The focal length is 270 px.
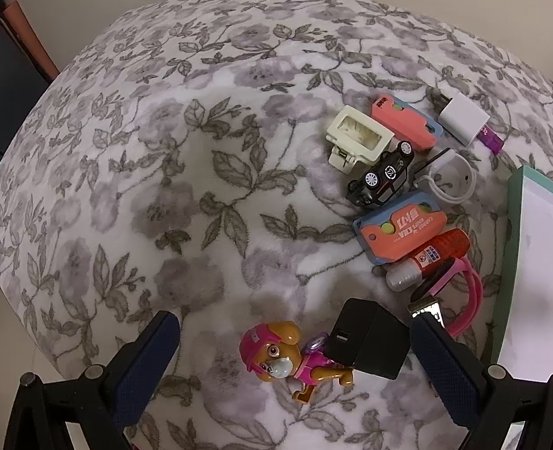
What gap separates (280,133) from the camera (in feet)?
0.83

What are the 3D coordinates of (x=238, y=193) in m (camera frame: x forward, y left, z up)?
(0.236, 0.033, 0.028)

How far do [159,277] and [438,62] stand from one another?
0.41 metres

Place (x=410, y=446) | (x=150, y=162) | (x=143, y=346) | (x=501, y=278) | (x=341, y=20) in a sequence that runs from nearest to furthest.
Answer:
(x=143, y=346) → (x=410, y=446) → (x=501, y=278) → (x=150, y=162) → (x=341, y=20)

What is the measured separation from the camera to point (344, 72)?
10.80 inches

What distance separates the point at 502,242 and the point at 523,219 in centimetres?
4.4

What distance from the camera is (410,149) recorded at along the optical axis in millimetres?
194

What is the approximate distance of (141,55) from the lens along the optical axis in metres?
0.36

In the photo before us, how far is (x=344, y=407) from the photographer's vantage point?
16.4 cm

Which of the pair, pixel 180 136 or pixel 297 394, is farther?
pixel 180 136

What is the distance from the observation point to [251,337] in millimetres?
165

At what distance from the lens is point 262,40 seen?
12.65 inches

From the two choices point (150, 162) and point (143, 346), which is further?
point (150, 162)

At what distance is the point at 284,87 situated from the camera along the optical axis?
276mm

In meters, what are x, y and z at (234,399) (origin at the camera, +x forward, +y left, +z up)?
(0.176, 0.034, -0.133)

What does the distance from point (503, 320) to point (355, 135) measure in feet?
0.64

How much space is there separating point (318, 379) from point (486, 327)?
0.492 feet

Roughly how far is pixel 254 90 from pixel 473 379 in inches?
12.22

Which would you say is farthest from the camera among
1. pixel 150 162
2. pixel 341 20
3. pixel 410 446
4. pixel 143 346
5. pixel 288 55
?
pixel 341 20

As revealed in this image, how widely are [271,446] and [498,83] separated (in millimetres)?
496

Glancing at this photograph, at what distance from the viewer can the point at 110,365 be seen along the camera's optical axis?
6.8cm

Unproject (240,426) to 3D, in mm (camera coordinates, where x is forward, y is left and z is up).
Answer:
(168, 30, -154)
